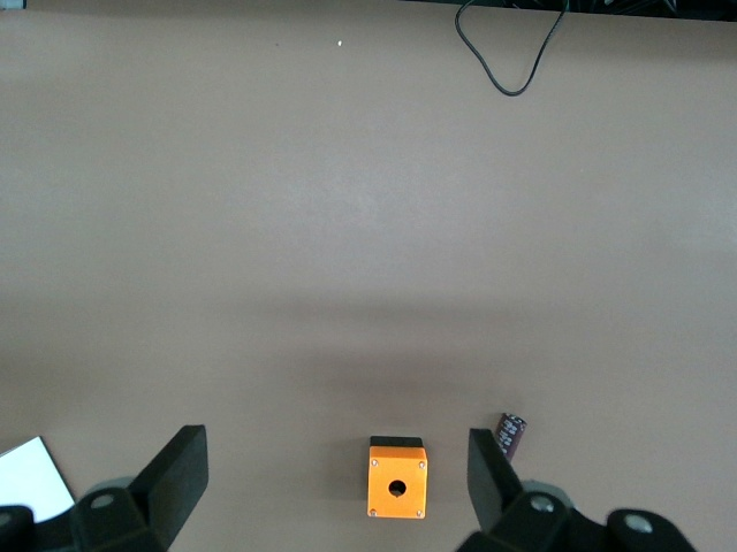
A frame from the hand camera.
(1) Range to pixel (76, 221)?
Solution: 23.1 inches
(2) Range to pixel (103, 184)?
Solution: 22.9 inches
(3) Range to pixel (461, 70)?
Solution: 22.2 inches
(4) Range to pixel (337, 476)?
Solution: 24.2 inches
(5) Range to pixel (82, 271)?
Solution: 23.3 inches
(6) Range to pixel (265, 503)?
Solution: 24.4 inches
